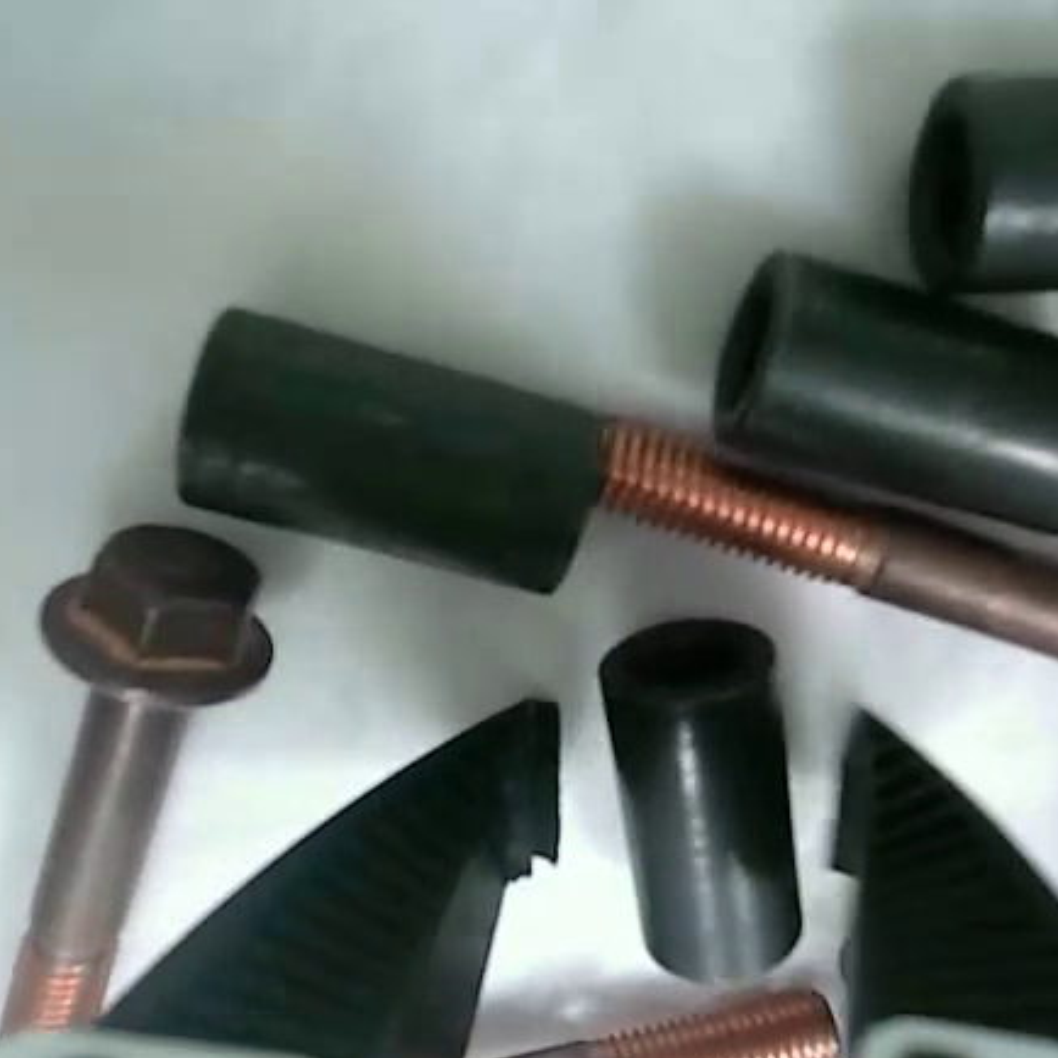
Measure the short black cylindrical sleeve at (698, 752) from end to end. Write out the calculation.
Physical size ≈ 3.7 cm
Opposite edges: (681, 619), (727, 980)
Apparent size = √((727 - 681)² + (980 - 619)²) = 364 px
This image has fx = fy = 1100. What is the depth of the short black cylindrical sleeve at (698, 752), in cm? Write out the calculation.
Depth = focal length × physical size / apparent size = 1100 × 3.7 / 364 = 11.2 cm
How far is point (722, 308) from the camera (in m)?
0.105
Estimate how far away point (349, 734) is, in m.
0.117
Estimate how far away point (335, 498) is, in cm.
9.3
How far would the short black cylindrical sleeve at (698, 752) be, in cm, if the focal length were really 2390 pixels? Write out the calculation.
Depth = focal length × physical size / apparent size = 2390 × 3.7 / 364 = 24.3 cm
